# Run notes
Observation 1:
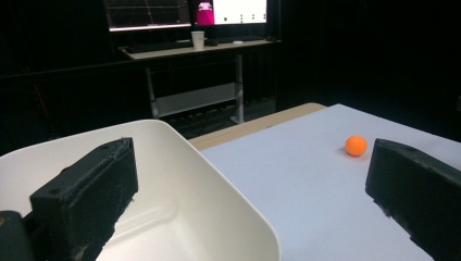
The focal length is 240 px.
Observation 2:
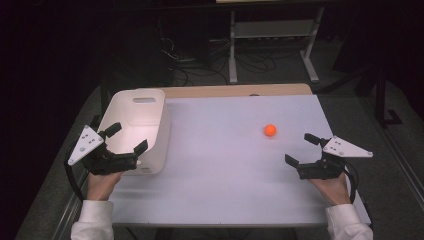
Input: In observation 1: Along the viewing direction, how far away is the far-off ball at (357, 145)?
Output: The far-off ball at (357, 145) sits about 46.8 cm away.
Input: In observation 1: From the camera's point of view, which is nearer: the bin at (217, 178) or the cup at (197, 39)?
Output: Pretty sure it's the bin.
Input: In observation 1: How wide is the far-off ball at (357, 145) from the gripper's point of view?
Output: About 4.1 cm, judging by the image.
